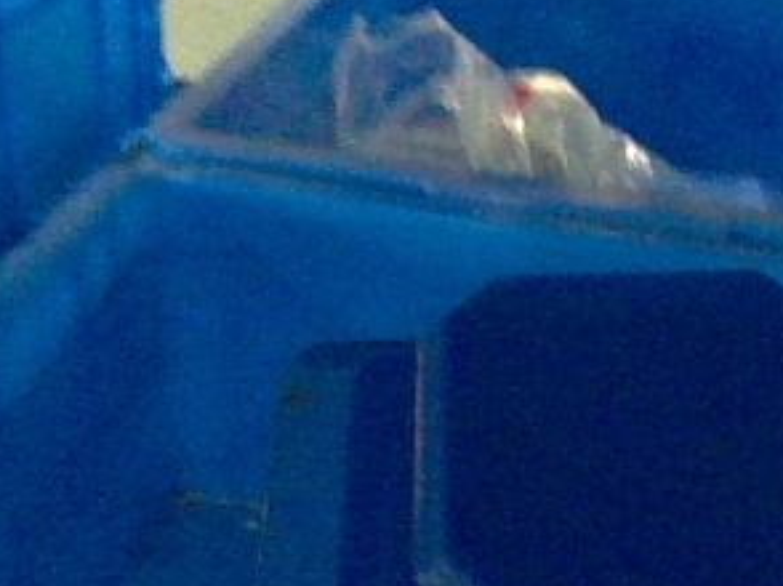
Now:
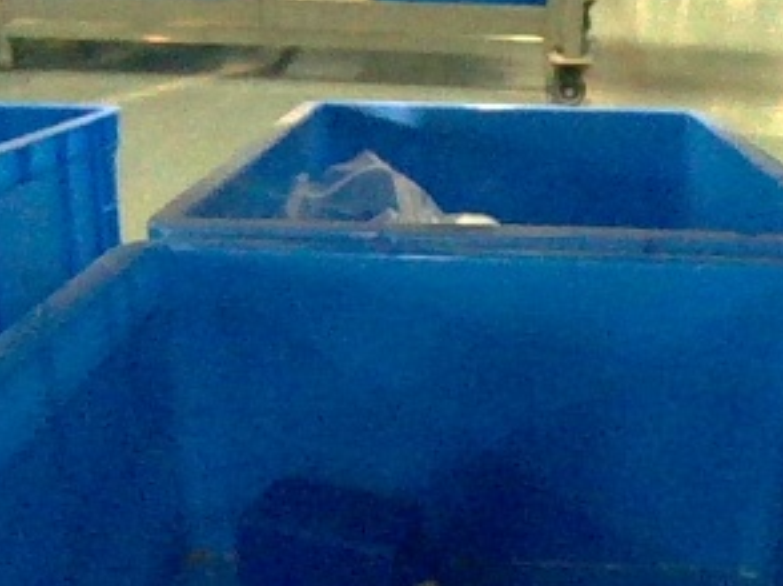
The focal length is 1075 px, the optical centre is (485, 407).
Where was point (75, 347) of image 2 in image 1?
[30, 335]
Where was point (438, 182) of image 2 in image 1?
[516, 31]
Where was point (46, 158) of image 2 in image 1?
out of view
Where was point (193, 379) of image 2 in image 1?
[189, 324]
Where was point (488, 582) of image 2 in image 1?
hidden
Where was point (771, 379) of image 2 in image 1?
out of view
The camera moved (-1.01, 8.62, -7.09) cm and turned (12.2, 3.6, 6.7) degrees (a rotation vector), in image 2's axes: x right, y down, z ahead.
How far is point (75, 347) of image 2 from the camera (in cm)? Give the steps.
Same point in image 1: (30, 335)
Lens distortion: small
Corrected for the turn = (30, 335) rotated by (-12.2, -3.6, -6.7) degrees = (-51, 626)
Parallax in y = 626 - 347 = 279 px
Pixels from centre = 626 - 407 = 219 px
Depth = (focal length * move down - pixels from centre * move ahead) / parallax = (1075 * 8.62 - 219 * (-7.09)) / 279 = (9266.5 - (-1552.71)) / 279 = 10819.21 / 279 = 38.8 cm
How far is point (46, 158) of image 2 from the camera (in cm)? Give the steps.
Same point in image 1: out of view, so can't triangulate
Depth: about 78.7 cm
